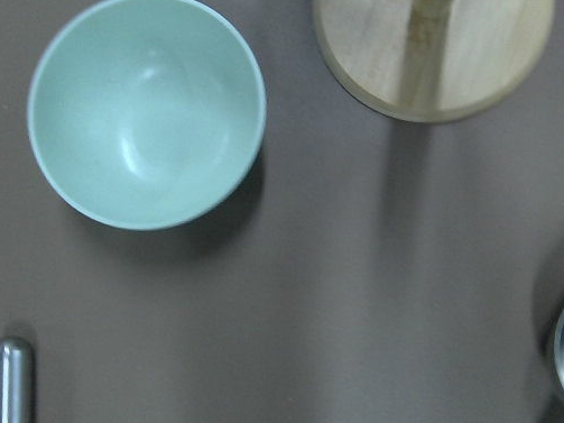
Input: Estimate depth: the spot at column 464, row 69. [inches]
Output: 12.6 inches or so.
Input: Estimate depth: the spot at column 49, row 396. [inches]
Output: 13.6 inches or so.
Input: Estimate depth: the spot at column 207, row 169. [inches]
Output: 13.2 inches or so.
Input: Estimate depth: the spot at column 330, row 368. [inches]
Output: 12.9 inches or so.
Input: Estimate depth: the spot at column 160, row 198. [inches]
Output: 13.0 inches or so.
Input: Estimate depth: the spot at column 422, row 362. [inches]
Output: 12.7 inches or so.
